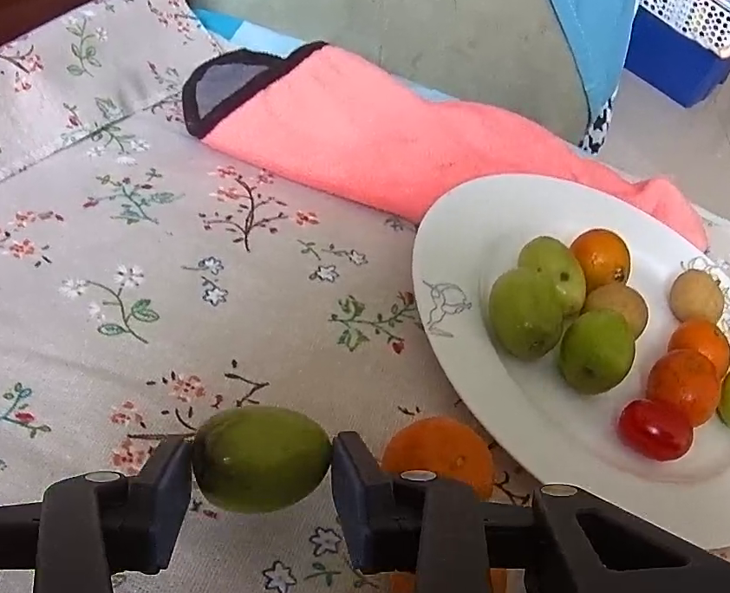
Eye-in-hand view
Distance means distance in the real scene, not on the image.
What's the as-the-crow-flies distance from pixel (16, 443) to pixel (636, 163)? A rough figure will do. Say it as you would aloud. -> one hundred twenty-nine centimetres
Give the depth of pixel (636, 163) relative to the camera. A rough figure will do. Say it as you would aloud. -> one hundred twenty-three centimetres
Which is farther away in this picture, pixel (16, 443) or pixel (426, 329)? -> pixel (426, 329)
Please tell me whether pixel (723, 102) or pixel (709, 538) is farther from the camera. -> pixel (723, 102)
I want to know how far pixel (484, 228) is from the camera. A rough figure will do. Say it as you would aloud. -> twenty-eight centimetres
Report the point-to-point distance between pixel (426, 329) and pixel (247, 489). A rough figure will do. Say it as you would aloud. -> eleven centimetres
